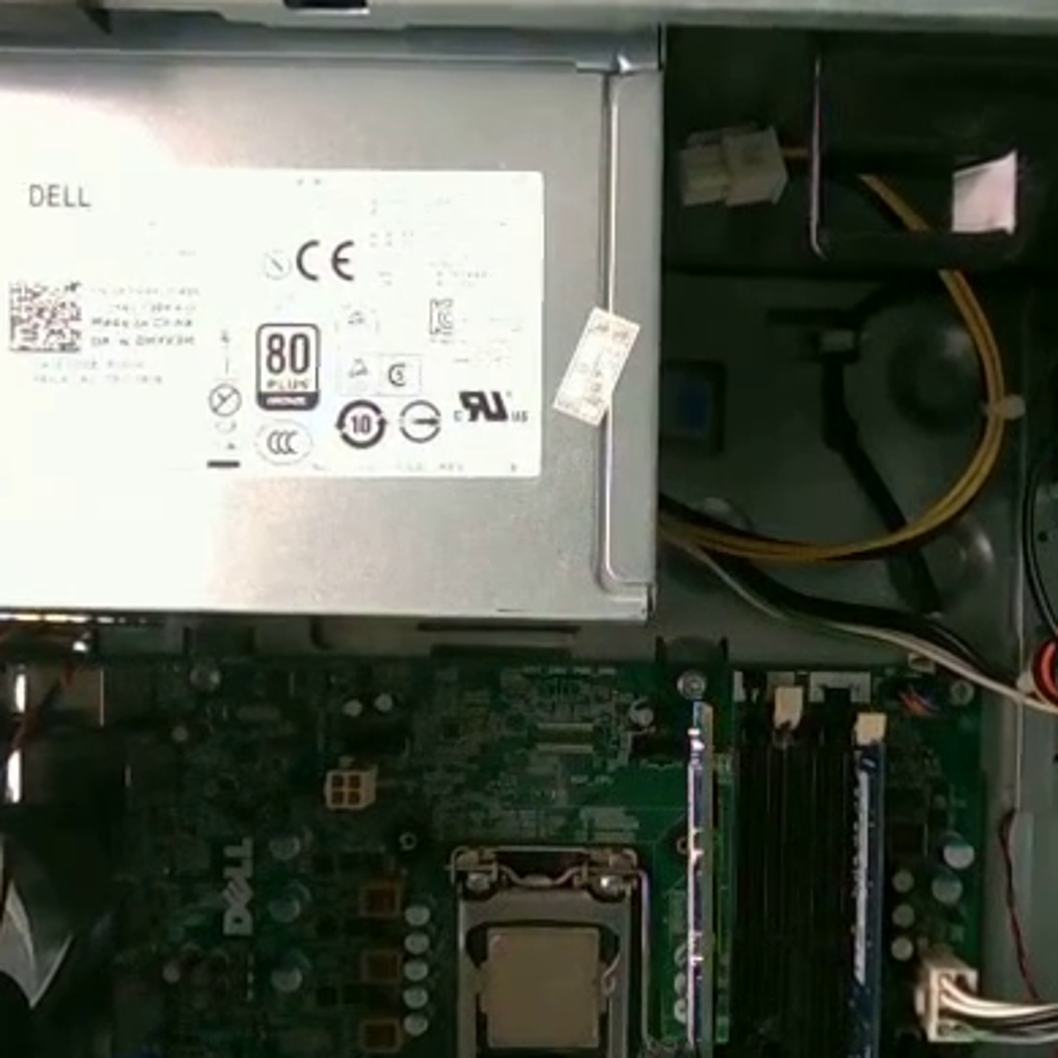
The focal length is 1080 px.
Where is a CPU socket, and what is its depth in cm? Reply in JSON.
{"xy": [553, 920], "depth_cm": 28.7}
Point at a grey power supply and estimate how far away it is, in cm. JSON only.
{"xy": [227, 322], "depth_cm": 14.9}
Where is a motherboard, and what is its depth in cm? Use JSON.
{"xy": [428, 893], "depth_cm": 29.0}
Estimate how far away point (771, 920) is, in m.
0.286
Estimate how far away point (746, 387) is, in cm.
30.0
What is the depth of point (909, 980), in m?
0.282
